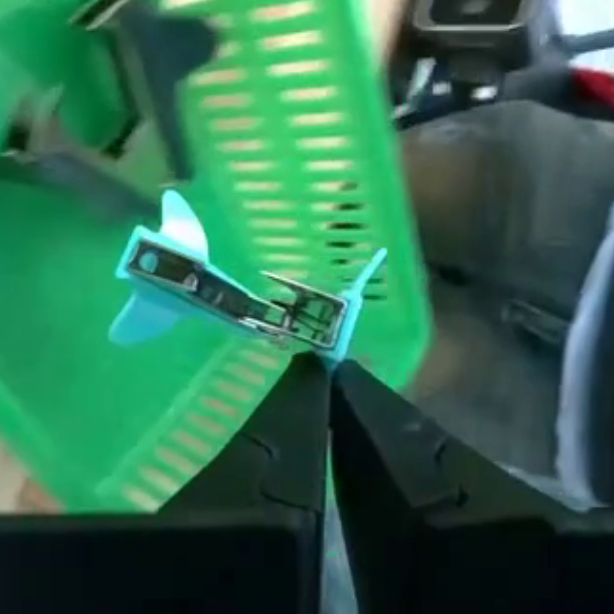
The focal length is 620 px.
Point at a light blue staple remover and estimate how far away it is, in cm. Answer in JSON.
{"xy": [182, 288], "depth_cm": 11.1}
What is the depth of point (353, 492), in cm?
8.2
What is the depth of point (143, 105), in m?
0.153
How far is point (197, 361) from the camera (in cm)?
19.5
